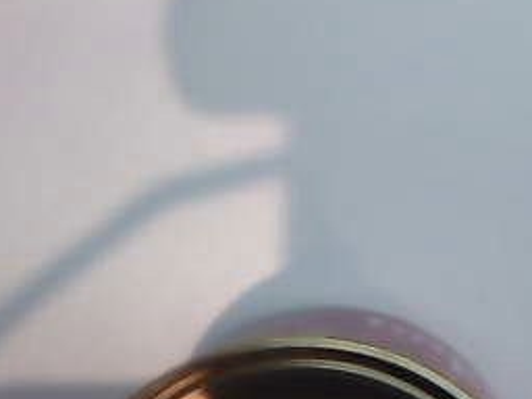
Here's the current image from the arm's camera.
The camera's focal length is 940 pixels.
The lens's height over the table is 5.4 inches.
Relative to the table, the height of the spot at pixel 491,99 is 0.0 inches.
